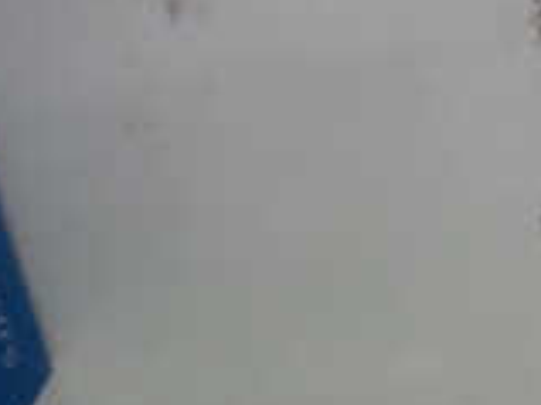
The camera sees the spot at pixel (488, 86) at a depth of 24.4 cm.
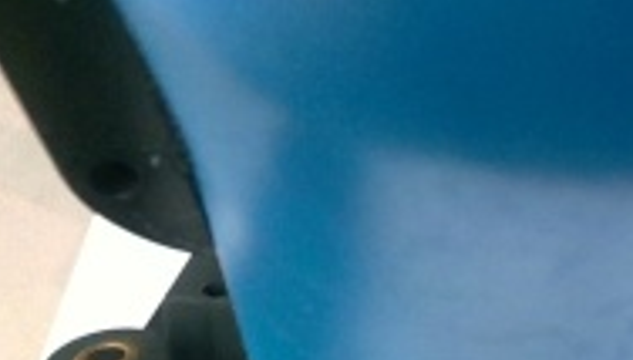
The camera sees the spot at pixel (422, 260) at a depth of 4.9 cm.
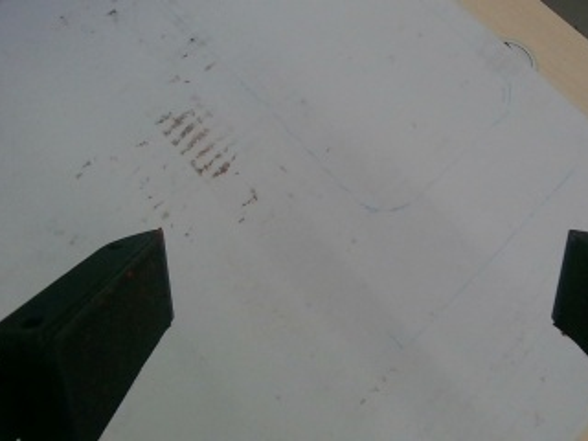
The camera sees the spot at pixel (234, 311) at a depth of 28.8 cm.
